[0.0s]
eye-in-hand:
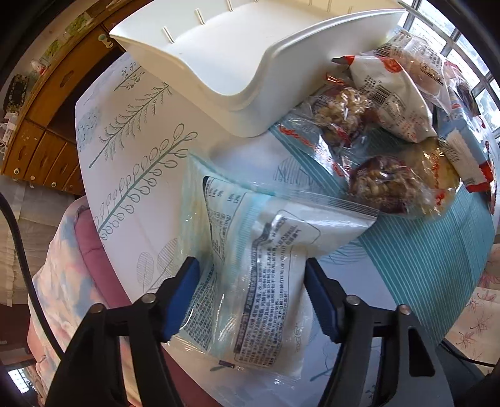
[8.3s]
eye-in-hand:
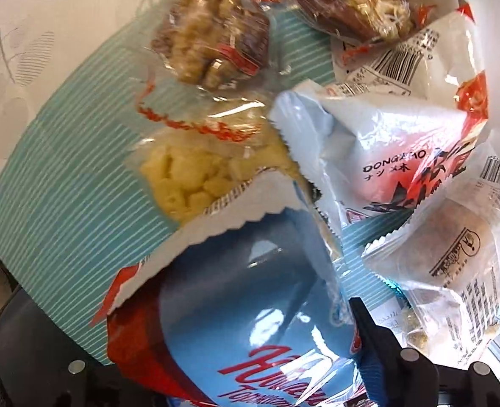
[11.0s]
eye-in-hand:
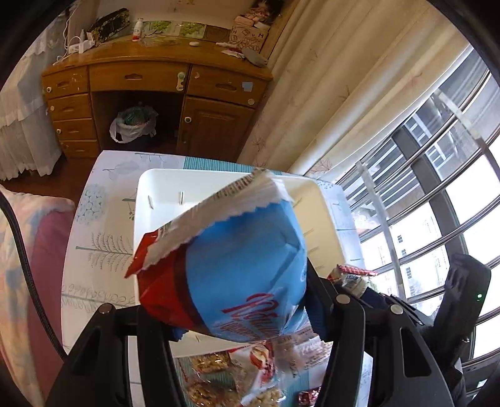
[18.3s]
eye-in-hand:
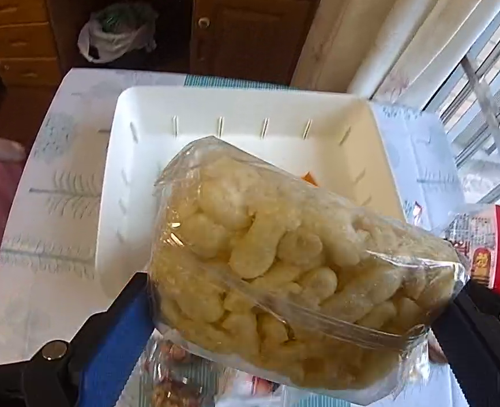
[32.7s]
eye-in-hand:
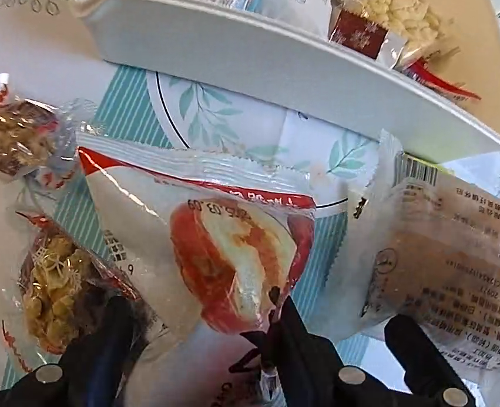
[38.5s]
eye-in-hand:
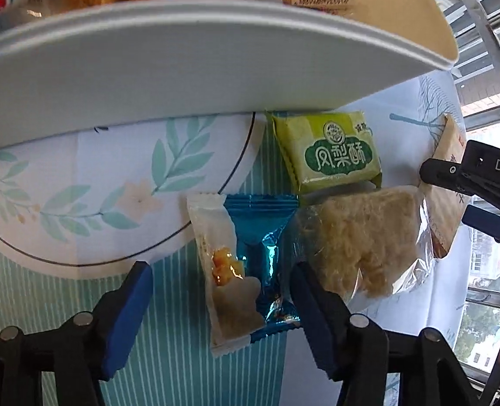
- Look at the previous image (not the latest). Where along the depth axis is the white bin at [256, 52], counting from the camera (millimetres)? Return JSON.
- {"answer_mm": 180}
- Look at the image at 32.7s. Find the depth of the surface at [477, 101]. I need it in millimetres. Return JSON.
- {"answer_mm": 254}
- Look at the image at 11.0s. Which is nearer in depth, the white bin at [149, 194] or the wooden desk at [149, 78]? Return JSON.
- {"answer": "white bin"}
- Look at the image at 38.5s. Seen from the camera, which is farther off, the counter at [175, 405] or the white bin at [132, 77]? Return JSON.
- {"answer": "counter"}
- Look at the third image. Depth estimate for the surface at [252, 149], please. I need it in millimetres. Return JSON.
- {"answer_mm": 848}
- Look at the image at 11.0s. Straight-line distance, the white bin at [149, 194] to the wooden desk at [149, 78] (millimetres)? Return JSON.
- {"answer_mm": 662}
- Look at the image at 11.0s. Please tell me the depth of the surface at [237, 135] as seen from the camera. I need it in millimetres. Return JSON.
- {"answer_mm": 935}
